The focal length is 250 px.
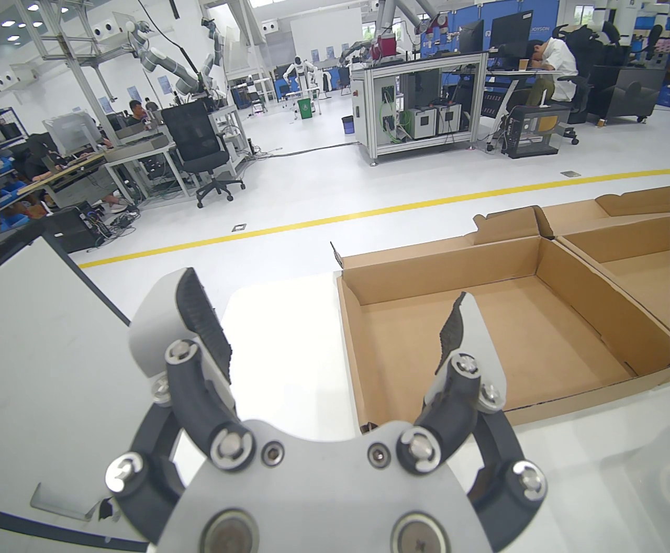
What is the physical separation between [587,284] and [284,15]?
7.074 meters

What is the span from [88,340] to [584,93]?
4.606 meters

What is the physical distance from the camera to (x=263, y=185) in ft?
9.782

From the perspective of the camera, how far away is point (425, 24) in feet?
8.484

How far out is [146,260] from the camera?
2132 millimetres

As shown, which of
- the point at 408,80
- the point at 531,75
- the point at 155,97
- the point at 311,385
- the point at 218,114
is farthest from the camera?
the point at 155,97

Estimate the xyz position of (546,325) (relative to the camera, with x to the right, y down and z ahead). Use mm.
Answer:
(292, 61, 318)

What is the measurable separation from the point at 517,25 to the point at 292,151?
292.3cm

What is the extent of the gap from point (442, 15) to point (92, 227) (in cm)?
428.9

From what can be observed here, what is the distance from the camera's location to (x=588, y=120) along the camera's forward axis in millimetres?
3085

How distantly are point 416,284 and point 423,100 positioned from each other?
11.299 feet

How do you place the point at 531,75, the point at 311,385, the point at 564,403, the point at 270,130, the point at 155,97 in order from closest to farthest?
1. the point at 564,403
2. the point at 311,385
3. the point at 531,75
4. the point at 155,97
5. the point at 270,130

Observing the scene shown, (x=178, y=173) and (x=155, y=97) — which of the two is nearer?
(x=178, y=173)

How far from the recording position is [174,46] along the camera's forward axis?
3134mm

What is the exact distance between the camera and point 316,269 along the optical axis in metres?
1.657

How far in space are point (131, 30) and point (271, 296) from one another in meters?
3.780

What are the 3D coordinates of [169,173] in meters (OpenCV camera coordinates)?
(-2.211, -1.504, 3.418)

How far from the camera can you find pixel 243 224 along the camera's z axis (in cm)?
232.1

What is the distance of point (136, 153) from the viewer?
2.886 metres

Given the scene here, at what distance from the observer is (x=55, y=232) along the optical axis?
96.74 inches

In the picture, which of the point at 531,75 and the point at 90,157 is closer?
the point at 531,75

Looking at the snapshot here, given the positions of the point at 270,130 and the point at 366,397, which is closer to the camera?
the point at 366,397

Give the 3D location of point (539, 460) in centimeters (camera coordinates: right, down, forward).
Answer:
(20.0, 16.9, 21.6)
